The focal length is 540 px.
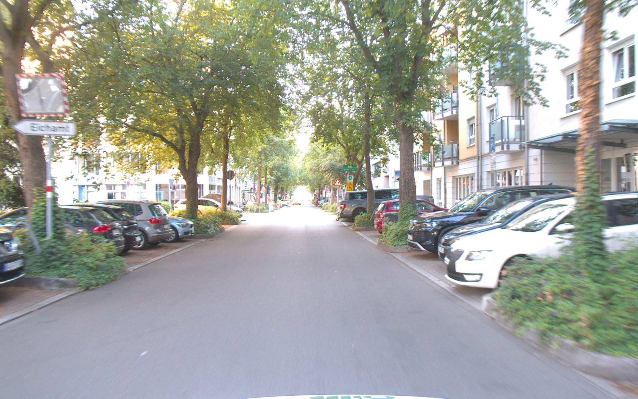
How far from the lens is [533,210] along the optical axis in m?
9.84

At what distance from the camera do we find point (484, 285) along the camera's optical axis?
845 cm

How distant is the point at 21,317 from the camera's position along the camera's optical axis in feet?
24.6

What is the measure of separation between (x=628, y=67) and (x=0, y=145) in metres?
23.4

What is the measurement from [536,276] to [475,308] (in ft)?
3.92

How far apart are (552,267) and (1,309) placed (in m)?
7.85

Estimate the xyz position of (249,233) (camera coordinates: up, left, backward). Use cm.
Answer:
(-165, 348, -2488)

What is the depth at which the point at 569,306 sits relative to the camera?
17.9 feet

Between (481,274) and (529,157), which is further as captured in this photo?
(529,157)

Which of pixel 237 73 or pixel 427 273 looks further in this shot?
pixel 237 73

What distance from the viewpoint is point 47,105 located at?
959 cm

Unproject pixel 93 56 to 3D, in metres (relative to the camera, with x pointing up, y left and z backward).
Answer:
(3.27, 5.66, -13.17)

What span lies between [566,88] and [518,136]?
3.36m

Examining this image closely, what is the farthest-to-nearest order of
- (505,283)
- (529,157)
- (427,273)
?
1. (529,157)
2. (427,273)
3. (505,283)

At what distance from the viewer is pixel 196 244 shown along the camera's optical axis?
786 inches

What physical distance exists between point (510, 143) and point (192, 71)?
1293cm

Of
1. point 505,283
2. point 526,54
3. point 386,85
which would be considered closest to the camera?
point 505,283

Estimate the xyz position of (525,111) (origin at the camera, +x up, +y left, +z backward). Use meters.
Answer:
(3.42, -8.48, -22.66)

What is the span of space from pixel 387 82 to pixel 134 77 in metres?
8.66

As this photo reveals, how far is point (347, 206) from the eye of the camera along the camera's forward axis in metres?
31.6

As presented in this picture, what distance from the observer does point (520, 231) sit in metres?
8.71

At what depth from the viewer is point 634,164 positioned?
20.9 meters
